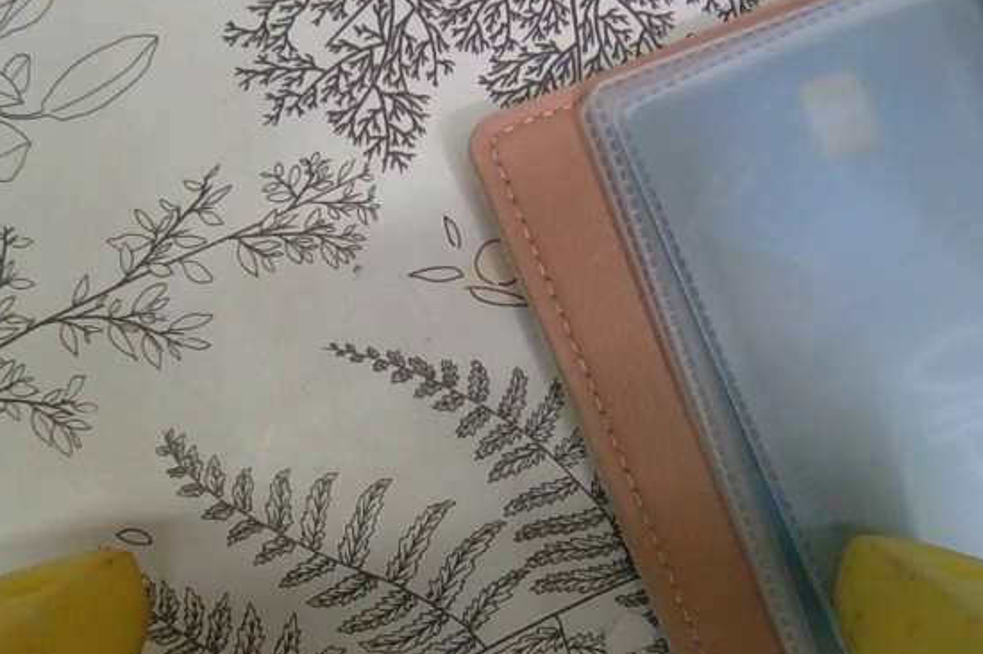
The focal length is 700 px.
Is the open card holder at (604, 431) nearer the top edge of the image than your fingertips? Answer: Yes.
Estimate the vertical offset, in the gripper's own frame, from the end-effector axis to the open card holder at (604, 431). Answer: Approximately 13 mm up.
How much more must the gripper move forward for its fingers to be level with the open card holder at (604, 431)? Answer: About 16 mm, forward only.
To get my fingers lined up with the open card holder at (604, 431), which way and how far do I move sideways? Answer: Around 17 mm to the right.
